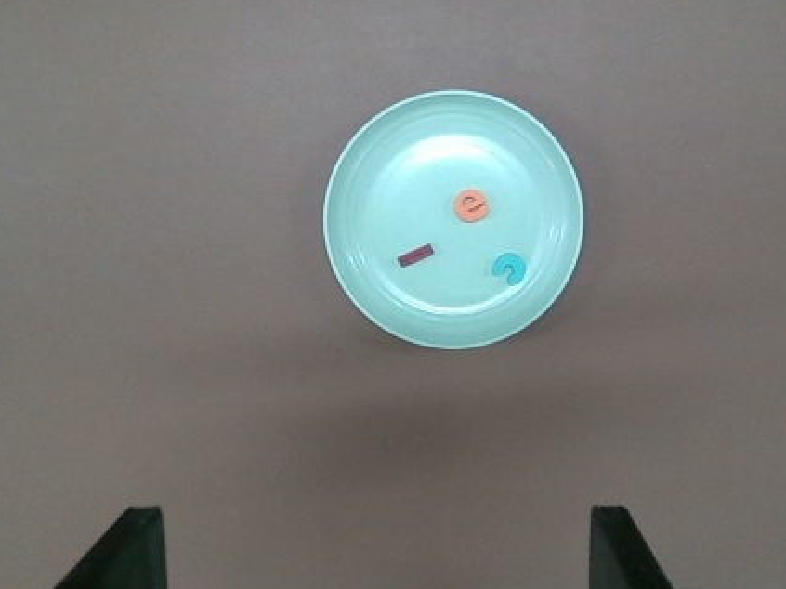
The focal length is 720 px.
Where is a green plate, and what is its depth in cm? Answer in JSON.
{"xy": [404, 168], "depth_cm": 56.2}
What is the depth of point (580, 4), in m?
0.553
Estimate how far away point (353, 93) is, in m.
0.562
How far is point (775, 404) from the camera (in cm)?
58.5
